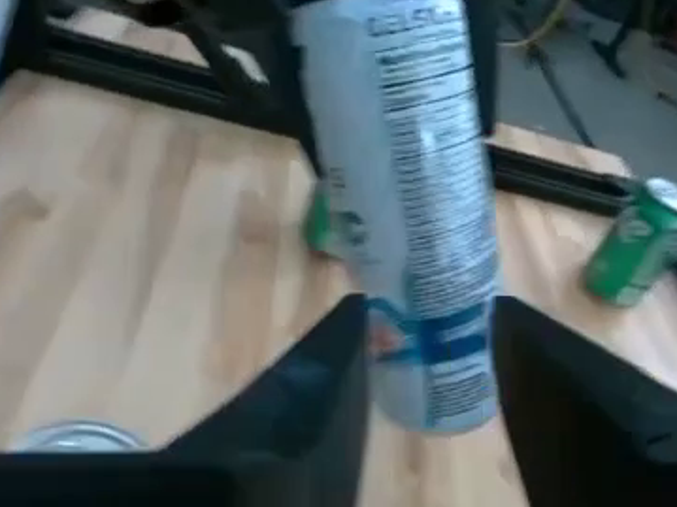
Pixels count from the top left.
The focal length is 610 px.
Q: Could you figure out which of the point at (x=668, y=278) and the point at (x=498, y=355) is farther away?
A. the point at (x=668, y=278)
B. the point at (x=498, y=355)
A: A
Q: The point at (x=10, y=360) is how far from the point at (x=170, y=308)?
A. 0.10 m
B. 0.21 m
A: A
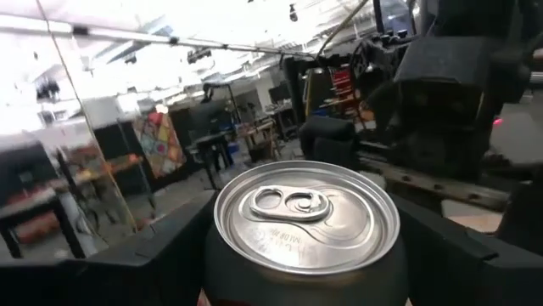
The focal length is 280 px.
Q: Could you figure out which of the point at (x=221, y=126) and the point at (x=235, y=269) is farther away?
A. the point at (x=235, y=269)
B. the point at (x=221, y=126)
A: B
Q: The point at (x=170, y=68) is how far from the point at (x=235, y=269)?
A. 5.74 m
B. 2.16 m
C. 3.52 m
D. 9.35 m
A: A
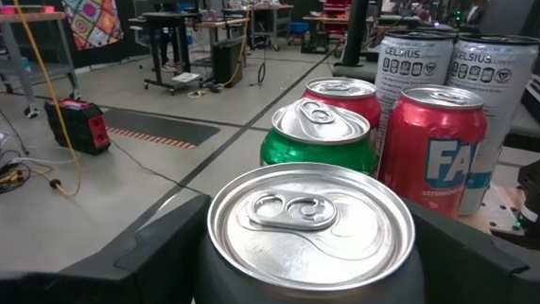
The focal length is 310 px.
Q: Could you figure out which of the point at (x=409, y=283) and the point at (x=70, y=169) is farther away?
A. the point at (x=409, y=283)
B. the point at (x=70, y=169)
A: B
Q: The point at (x=505, y=303) is how far from the point at (x=72, y=104)?
A. 2.88 m
B. 5.59 m
A: A
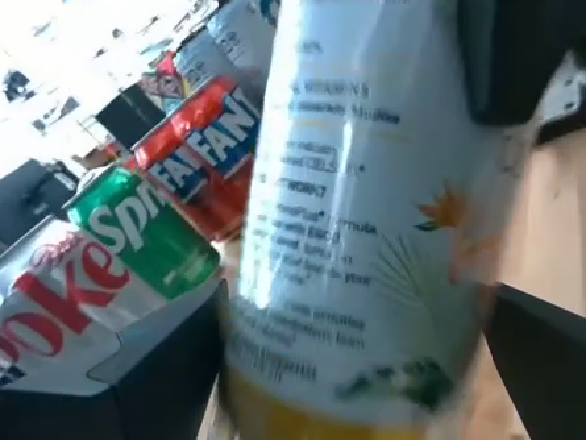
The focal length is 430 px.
Q: Could you figure out which of the point at (x=584, y=171) and the point at (x=1, y=90) is farther away?
A. the point at (x=1, y=90)
B. the point at (x=584, y=171)
A: A
Q: The point at (x=1, y=90) is how far from the point at (x=266, y=148)?
A. 21.54 m
B. 2.86 m
C. 10.98 m
D. 5.60 m
A: D
